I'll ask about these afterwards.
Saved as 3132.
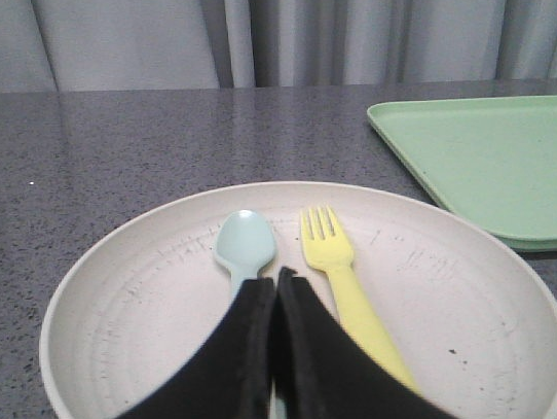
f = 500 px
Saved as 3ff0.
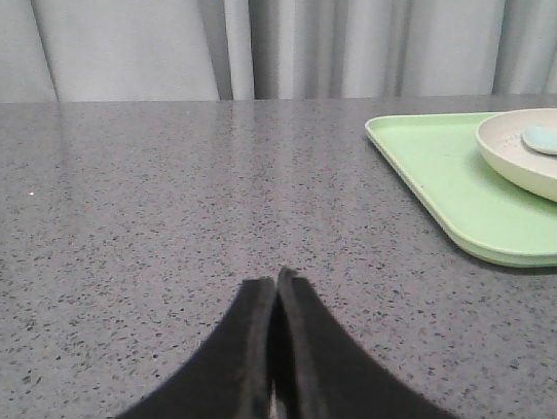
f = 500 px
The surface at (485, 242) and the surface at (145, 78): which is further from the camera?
surface at (145, 78)

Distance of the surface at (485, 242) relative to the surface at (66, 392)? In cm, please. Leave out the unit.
23.6

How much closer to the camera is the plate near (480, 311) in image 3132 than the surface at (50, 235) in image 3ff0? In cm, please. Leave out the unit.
8.7

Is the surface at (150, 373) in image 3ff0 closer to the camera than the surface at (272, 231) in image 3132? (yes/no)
Yes.

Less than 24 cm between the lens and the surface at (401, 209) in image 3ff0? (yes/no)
No.

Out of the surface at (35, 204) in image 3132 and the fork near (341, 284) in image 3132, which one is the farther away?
surface at (35, 204) in image 3132

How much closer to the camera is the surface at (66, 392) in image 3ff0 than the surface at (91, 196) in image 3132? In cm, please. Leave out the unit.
14.9

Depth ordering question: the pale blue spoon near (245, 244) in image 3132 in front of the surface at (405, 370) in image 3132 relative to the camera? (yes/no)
No.

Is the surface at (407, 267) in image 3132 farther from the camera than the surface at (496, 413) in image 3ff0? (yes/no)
Yes.

